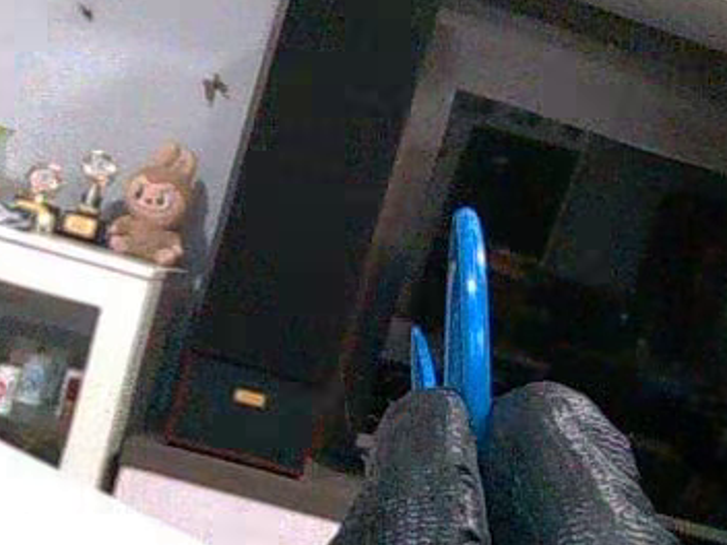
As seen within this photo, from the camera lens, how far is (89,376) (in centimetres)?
126.7

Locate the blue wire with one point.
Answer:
[465, 300]

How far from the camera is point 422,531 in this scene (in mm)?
63

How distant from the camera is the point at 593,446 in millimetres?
76

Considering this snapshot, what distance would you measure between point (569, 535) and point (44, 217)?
1517 millimetres

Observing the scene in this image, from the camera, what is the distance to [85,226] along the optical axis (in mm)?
1506

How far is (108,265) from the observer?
127.1 centimetres

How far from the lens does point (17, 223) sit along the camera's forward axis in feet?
4.47

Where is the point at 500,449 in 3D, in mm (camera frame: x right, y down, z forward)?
(14, 18, 83)

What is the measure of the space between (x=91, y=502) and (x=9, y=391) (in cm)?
68.7

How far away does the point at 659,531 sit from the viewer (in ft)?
0.21

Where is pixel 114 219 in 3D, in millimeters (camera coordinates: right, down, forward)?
(-456, -93, 1563)

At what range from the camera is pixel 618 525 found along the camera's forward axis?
6.4 cm
